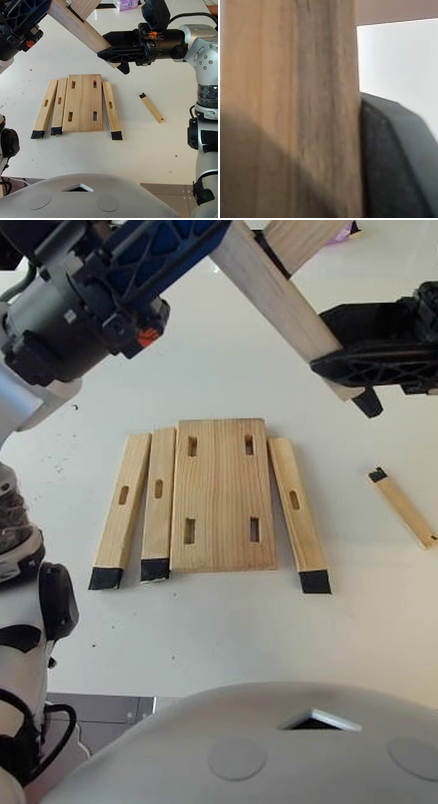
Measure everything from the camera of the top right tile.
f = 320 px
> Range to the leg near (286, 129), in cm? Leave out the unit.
8.4
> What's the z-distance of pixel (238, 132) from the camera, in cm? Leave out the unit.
8.3
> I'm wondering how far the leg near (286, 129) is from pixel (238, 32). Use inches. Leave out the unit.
1.3
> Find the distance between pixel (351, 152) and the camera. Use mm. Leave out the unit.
85
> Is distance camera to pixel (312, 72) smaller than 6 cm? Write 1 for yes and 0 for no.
0
